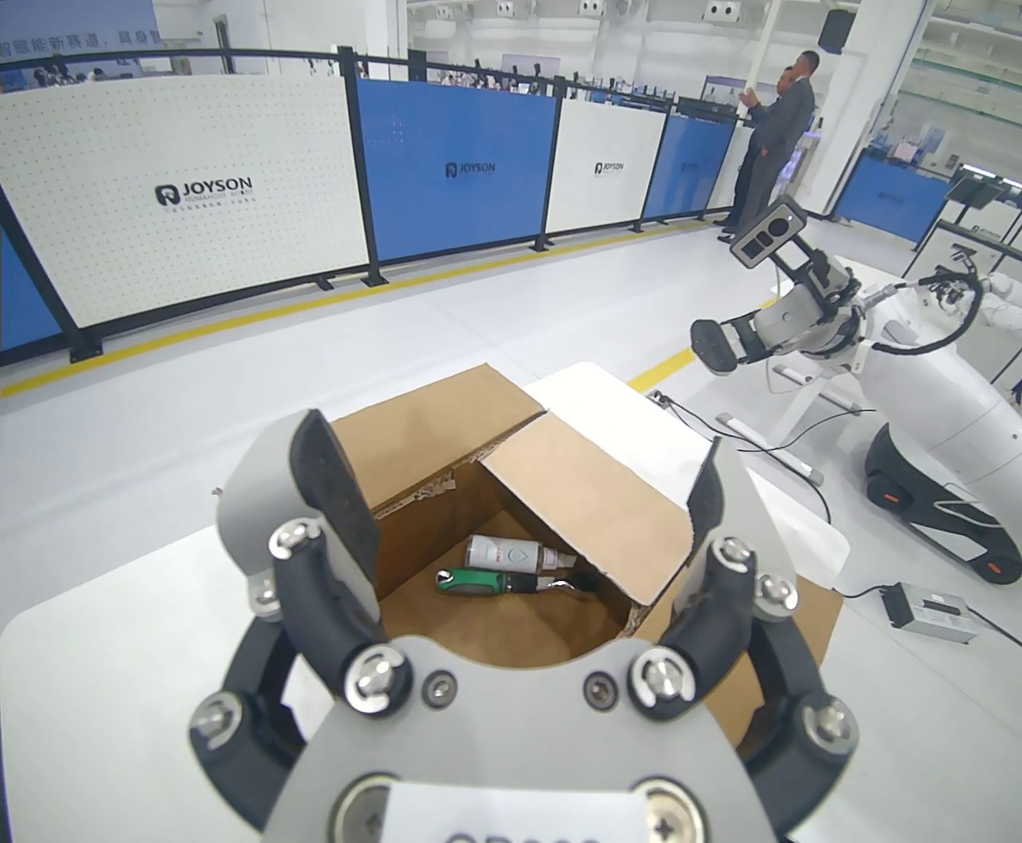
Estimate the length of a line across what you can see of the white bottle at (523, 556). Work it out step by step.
Real span ≈ 13.8 cm
Edge pixels: (466, 550), (574, 562)
Apparent span = √((574 − 466)² + (562 − 550)²) = 109 px
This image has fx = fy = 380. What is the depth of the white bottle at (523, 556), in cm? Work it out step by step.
Depth = focal length × real span ÷ apparent span = 380 × 13.8 ÷ 109 = 48.1 cm
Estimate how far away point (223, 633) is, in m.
0.403
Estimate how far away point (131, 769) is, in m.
0.306
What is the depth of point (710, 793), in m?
0.048
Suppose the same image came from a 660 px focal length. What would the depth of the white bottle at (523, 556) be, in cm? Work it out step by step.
Depth = focal length × real span ÷ apparent span = 660 × 13.8 ÷ 109 = 83.6 cm
